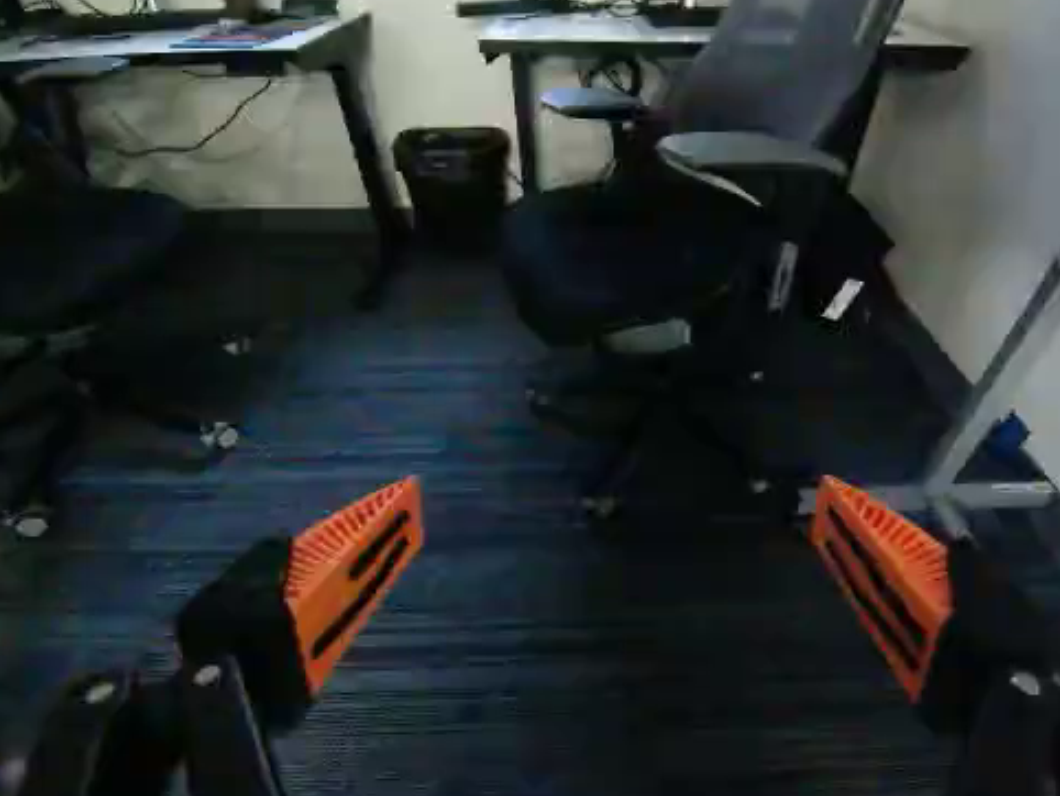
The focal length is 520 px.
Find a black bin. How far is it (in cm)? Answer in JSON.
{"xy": [454, 183], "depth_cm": 180.3}
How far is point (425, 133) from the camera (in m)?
1.842
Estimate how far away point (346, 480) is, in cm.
119.7
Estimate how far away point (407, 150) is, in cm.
175.2
